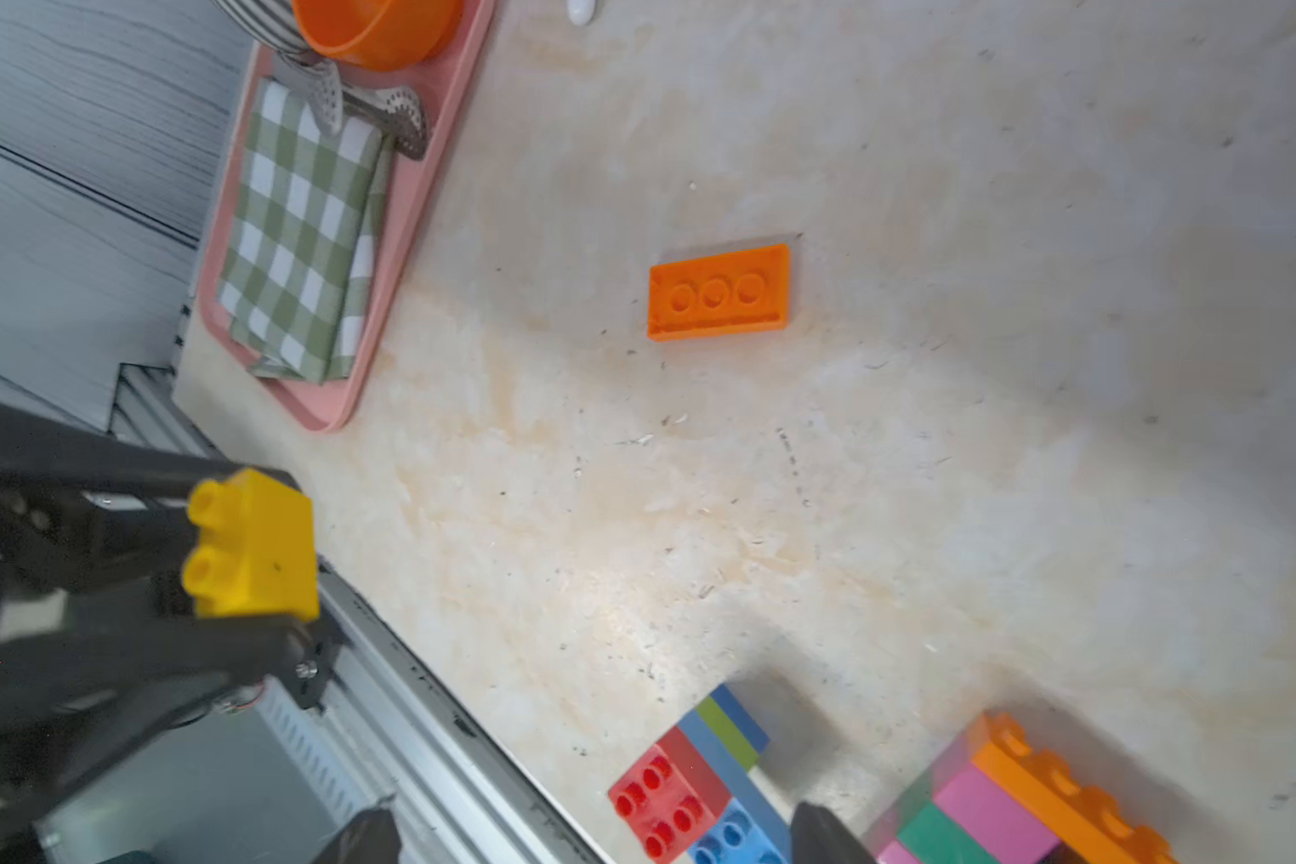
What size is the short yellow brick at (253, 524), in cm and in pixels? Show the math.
Real size: about 2.9 cm
Endpoints: (249, 615), (256, 471)
Apparent size = sqrt((256 - 249)^2 + (615 - 471)^2) = 144 px
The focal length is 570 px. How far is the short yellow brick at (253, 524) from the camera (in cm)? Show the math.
Distance = focal length * real size / apparent size = 570 * 2.9 / 144 = 11.5 cm
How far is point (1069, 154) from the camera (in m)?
0.202
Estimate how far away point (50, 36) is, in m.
0.448
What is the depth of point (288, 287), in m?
0.412
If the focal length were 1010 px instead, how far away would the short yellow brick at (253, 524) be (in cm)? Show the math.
Distance = focal length * real size / apparent size = 1010 * 2.9 / 144 = 20.3 cm
